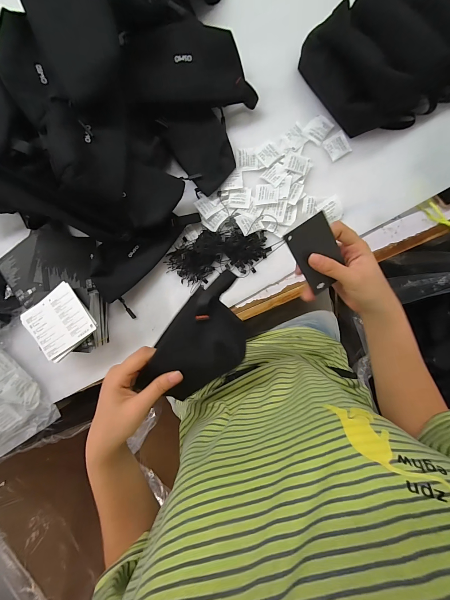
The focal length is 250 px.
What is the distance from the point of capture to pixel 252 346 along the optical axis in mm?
503

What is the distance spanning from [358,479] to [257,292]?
1.049 ft

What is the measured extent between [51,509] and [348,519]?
100.3 centimetres

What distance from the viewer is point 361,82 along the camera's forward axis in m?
0.380

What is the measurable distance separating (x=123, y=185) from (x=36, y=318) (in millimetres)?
262

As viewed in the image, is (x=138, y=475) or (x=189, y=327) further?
(x=138, y=475)

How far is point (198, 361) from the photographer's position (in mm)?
270

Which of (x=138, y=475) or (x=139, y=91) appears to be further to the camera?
(x=139, y=91)

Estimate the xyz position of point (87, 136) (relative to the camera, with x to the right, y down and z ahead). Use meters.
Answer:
(-0.199, -0.236, 0.363)

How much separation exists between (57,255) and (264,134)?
43.2 cm

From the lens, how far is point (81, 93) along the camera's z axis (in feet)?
1.132

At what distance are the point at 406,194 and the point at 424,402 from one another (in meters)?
0.339

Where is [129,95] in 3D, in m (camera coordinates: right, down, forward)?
(-0.152, -0.324, 0.400)

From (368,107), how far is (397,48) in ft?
0.234

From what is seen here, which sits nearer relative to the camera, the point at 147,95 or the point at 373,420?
the point at 373,420

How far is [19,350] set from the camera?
1.627 feet

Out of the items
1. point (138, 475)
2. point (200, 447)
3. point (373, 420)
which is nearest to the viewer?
point (373, 420)

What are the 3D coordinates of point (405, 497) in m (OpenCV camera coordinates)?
(0.127, 0.140, 0.176)

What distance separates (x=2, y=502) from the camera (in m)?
0.712

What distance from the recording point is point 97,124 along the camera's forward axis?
36.6 centimetres

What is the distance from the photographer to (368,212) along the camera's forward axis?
0.445 m

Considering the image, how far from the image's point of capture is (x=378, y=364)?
34.1 centimetres

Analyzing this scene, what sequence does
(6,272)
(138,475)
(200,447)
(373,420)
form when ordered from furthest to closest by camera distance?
1. (6,272)
2. (138,475)
3. (200,447)
4. (373,420)
